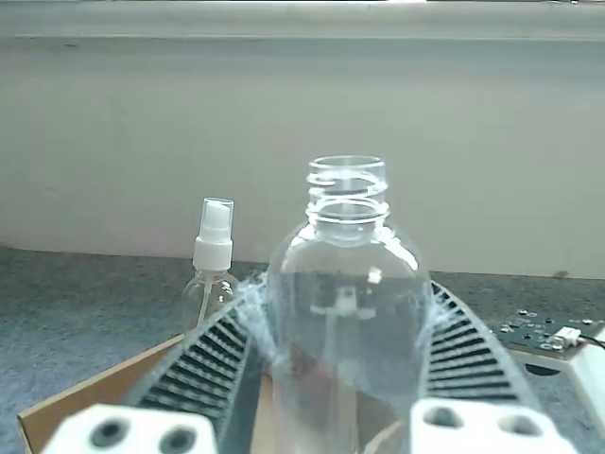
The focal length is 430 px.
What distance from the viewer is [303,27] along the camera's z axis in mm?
374

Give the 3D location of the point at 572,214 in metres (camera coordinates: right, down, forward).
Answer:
(0.275, -0.012, 0.436)

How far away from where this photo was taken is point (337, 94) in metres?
0.42

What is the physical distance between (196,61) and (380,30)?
0.585 ft

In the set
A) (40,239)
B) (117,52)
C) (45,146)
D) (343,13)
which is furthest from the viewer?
(40,239)

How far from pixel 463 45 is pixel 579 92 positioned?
0.376 feet

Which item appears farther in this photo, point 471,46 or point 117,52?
point 117,52

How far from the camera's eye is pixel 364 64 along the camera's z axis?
0.40 metres

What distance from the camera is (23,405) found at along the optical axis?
0.968ft

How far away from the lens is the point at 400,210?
0.46 metres

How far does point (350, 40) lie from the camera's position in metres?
0.40

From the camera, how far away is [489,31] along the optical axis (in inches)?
14.08

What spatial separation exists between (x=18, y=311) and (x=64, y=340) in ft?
0.26

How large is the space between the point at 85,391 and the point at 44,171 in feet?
1.05

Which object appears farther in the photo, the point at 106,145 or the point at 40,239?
the point at 40,239

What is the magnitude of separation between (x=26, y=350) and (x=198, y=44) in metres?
0.31

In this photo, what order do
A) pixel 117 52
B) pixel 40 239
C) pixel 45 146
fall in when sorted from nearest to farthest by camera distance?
1. pixel 117 52
2. pixel 45 146
3. pixel 40 239

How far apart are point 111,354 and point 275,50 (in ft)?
1.00

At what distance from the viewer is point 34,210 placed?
19.74 inches

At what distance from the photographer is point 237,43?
0.41 m

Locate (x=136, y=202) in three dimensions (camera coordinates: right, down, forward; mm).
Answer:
(-187, -27, 484)

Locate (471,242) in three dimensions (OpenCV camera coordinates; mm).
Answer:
(181, 17, 458)

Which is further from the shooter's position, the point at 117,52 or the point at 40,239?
the point at 40,239
